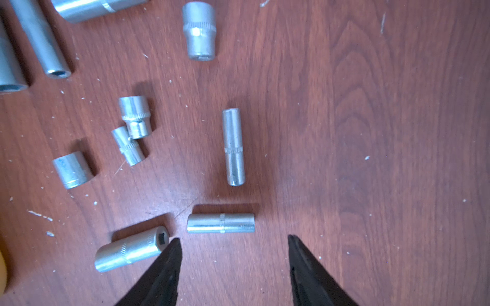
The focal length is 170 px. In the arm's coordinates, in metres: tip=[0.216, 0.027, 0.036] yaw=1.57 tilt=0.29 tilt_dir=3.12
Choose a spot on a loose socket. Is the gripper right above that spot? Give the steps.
Loose socket: at (220, 223)
Where the gripper would land: (239, 227)
Gap right in the image ≈ -0.013 m
Gap up in the image ≈ 0.002 m
Image right, in the arm's axes = (cos(yaw), sin(yaw)) = (cos(1.57), sin(1.57)) = (0.001, 1.000)
Image up, in the arm's axes = (-sin(yaw), cos(yaw)) = (-1.000, 0.001)
Move = gap right × image right + gap up × image up = -0.013 × (0.001, 1.000) + 0.002 × (-1.000, 0.001) = (-0.002, -0.013) m
Goal = tip + move = (0.216, 0.027) + (-0.002, -0.013) = (0.214, 0.014) m
Distance to move = √((-0.002)² + (-0.013)²) = 0.013 m
Lined up (within 0.02 m)? 0.013 < 0.02, so yes
